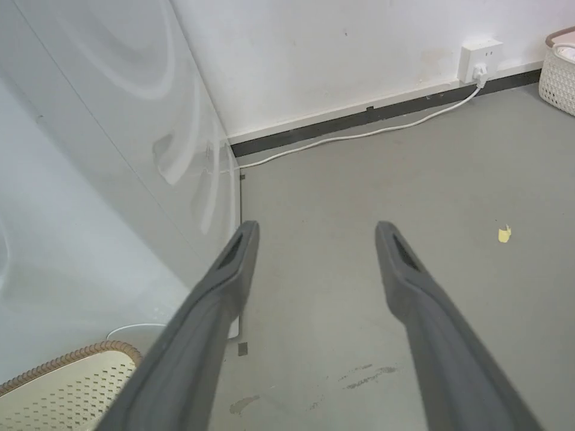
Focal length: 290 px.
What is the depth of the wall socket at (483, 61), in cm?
78.5
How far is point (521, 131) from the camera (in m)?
0.720
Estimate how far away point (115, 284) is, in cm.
31.4
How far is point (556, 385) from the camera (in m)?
0.373
